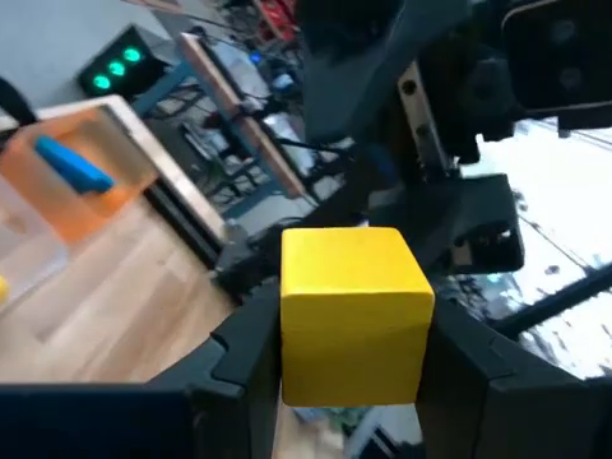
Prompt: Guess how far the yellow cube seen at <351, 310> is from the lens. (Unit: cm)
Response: 8.3 centimeters, roughly.

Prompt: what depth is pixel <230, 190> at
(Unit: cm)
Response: It's roughly 286.6 centimeters from the lens.

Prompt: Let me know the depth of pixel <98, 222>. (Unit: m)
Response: It's about 0.492 meters away.

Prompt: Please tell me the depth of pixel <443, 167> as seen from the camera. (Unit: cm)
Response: Estimated at 18.6 centimeters.

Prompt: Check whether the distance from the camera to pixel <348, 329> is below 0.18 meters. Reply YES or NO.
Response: YES

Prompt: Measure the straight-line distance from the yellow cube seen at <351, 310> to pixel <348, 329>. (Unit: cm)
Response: Roughly 0.4 centimeters in a straight line.

